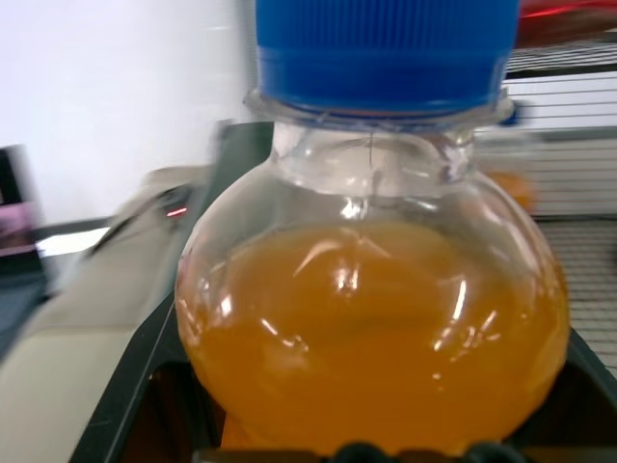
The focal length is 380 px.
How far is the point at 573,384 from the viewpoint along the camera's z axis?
0.066 metres

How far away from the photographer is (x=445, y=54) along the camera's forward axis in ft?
0.170

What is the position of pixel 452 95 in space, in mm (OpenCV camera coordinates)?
(23, -22, 60)

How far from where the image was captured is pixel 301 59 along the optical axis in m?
0.059

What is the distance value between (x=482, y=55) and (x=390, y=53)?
0.012 m

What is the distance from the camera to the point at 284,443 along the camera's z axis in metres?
0.063

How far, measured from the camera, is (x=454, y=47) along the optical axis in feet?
0.164

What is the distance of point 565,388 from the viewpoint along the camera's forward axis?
0.067m

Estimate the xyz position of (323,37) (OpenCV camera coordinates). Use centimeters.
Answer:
(0.2, -2.8, 5.5)

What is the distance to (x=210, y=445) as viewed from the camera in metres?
0.069

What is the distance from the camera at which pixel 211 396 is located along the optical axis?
66 millimetres

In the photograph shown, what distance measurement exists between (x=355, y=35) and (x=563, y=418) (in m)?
0.074

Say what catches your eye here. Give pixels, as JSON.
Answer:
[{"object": "bottle", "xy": [370, 318]}]
